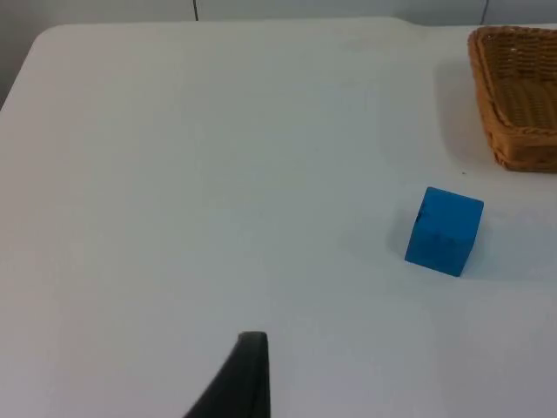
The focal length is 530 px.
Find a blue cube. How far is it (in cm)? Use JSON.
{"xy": [447, 221], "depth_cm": 43.4}
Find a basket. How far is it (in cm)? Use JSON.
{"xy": [513, 60], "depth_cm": 61.2}
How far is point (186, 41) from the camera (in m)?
0.708
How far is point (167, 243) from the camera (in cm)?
48.6
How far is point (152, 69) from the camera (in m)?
0.667
